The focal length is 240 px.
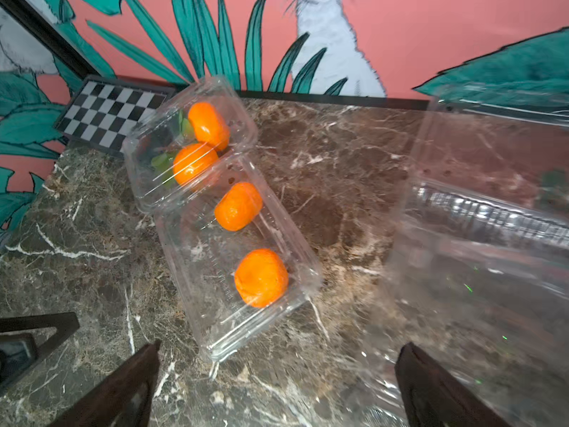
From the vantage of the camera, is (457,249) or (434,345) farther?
(457,249)

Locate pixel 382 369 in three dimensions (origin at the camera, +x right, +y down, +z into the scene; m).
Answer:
(0.092, 0.138, 0.226)

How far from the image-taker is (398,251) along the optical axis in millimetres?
260

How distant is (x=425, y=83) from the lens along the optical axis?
31.0cm

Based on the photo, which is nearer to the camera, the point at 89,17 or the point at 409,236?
the point at 409,236

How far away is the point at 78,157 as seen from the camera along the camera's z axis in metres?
0.453

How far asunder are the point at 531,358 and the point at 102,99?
0.662 meters

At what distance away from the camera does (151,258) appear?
1.088ft

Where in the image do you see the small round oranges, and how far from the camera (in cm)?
(261, 276), 23.8 cm

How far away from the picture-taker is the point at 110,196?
394 millimetres

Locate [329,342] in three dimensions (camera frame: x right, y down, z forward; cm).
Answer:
(4.6, 12.4, 24.4)

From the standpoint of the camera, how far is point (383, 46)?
293 mm

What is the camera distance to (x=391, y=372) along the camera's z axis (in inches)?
8.81

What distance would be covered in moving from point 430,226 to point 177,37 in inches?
17.29

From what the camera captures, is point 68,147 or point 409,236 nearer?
point 409,236

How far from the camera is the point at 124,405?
0.230 ft

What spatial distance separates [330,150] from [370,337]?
212mm

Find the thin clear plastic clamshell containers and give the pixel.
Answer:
(197, 265)

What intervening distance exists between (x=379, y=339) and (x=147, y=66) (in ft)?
1.849
